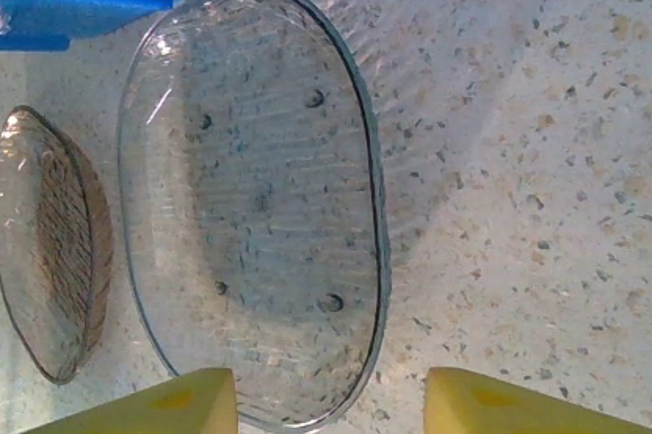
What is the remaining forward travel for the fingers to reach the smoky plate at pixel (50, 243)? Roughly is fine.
Roughly 24 cm
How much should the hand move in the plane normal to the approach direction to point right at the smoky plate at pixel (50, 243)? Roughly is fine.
Left 17 cm; down 13 cm
